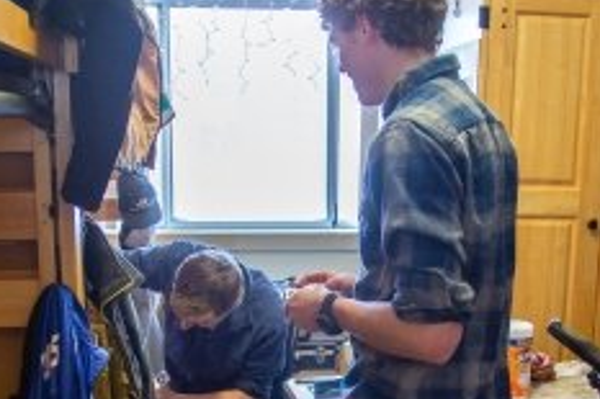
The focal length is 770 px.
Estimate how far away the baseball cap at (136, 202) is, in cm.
257.8
